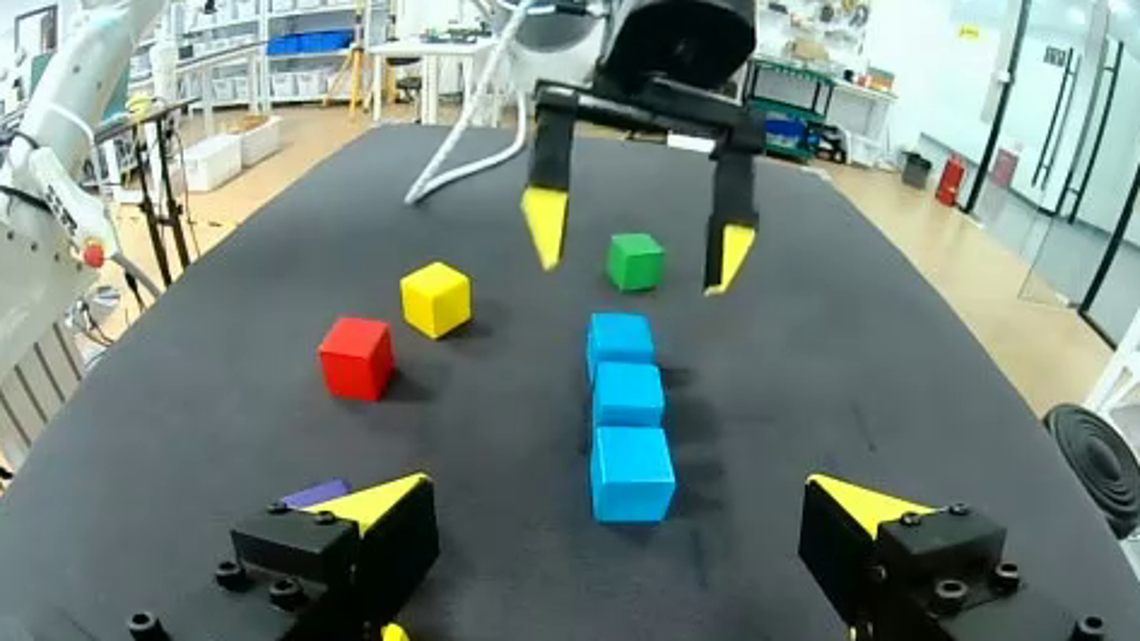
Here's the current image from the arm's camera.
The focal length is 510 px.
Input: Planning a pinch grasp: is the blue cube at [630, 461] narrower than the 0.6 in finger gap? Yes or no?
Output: No.
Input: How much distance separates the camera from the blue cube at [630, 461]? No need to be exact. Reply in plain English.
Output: 8 in.
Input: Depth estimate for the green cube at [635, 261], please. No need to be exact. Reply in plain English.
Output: The depth is 14 in.
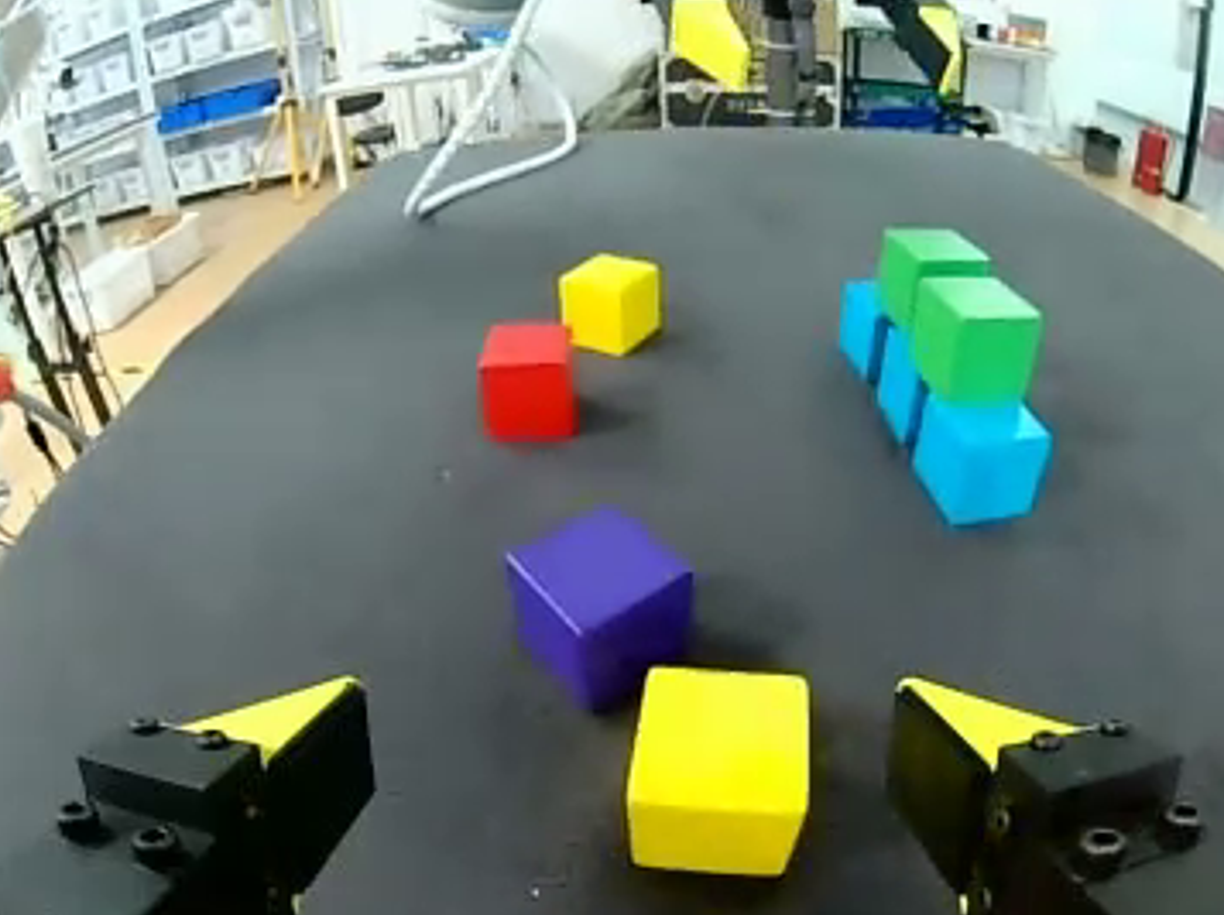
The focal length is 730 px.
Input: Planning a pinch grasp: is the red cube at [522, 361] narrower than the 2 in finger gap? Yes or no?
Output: Yes.
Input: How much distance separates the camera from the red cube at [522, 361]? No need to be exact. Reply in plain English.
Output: 9 in.
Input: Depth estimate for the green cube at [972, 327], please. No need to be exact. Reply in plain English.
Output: The depth is 7 in.
